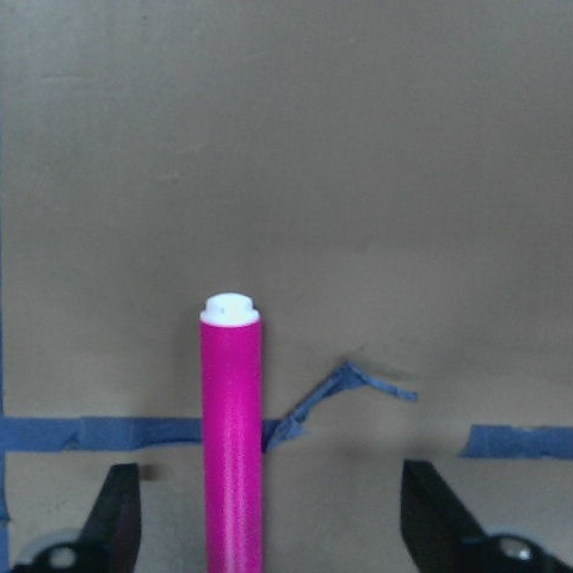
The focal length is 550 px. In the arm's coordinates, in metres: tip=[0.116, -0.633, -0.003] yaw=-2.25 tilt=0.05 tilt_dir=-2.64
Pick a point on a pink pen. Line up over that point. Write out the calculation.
Pink pen: at (229, 321)
Spot straight below the gripper: (269, 490)
Offset right in the picture ≈ -0.011 m
Offset up in the picture ≈ 0.052 m
Picture right, in the arm's axes = (cos(yaw), sin(yaw)) = (cos(-2.25), sin(-2.25)) = (-0.628, -0.778)
Picture up, in the arm's axes = (-sin(yaw), cos(yaw)) = (0.778, -0.628)
Move = offset right × picture right + offset up × picture up = -0.011 × (-0.628, -0.778) + 0.052 × (0.778, -0.628) = (0.047, -0.024) m
Target = tip + move = (0.116, -0.633) + (0.047, -0.024) = (0.163, -0.657) m
Distance to move = √(0.047² + (-0.024)²) = 0.053 m
Lined up to begin with (within 0.02 m)? 0.053 ≥ 0.02, so no
